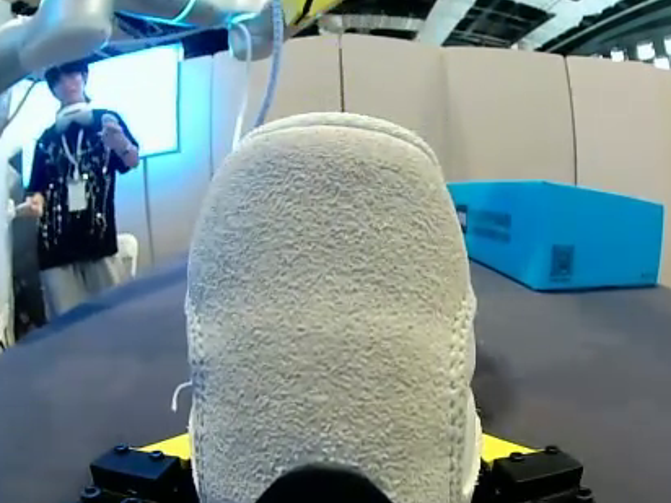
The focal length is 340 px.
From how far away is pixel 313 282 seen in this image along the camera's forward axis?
0.234 feet

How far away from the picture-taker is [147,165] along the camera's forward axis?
63.68 inches

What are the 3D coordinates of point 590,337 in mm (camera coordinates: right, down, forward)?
(230, 67, 239)

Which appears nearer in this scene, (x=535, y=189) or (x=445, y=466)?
(x=445, y=466)

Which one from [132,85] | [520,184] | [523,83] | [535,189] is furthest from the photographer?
[523,83]

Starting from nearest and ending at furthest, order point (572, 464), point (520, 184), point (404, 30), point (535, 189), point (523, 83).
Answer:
point (572, 464), point (535, 189), point (520, 184), point (523, 83), point (404, 30)

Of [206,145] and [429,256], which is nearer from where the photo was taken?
[429,256]

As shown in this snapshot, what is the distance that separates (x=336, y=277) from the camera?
72 millimetres

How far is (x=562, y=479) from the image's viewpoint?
0.058 meters

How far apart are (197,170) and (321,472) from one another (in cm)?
199.5

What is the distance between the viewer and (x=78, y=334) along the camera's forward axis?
0.289 m

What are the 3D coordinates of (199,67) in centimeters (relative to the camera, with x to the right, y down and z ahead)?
(-83.3, -118.5, 181.1)

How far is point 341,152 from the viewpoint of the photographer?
0.254ft

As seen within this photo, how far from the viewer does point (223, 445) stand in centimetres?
6.4

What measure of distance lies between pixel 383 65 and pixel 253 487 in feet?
6.968

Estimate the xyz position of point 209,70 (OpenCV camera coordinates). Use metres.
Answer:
(-0.781, -1.173, 1.855)

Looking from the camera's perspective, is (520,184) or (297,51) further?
(297,51)

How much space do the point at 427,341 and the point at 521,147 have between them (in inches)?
83.96

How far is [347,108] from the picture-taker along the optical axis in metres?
1.837

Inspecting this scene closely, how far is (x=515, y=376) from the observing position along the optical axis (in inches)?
7.64

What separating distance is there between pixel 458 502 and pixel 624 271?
0.529 metres

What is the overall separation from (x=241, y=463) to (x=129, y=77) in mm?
2101

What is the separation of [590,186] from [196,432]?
2.302 m
